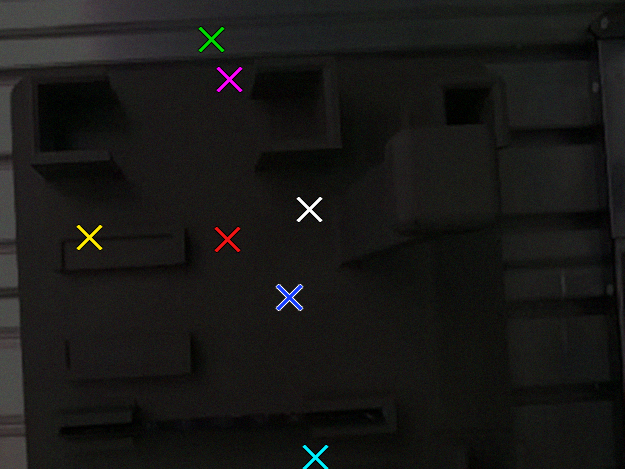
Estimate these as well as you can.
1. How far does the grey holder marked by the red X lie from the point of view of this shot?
Maybe 35 centimetres.
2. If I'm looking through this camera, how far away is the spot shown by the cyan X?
It's about 35 centimetres away.
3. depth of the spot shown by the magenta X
The depth is 36 centimetres.
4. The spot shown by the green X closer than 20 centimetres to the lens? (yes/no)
no
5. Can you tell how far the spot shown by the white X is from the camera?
36 centimetres, roughly.
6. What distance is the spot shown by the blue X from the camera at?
Maybe 36 centimetres.
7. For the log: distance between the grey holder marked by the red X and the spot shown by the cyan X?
Around 10 centimetres.
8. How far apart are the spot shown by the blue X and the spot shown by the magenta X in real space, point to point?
That's roughly 10 centimetres.
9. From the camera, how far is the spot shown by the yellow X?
The spot shown by the yellow X sits about 34 centimetres away.
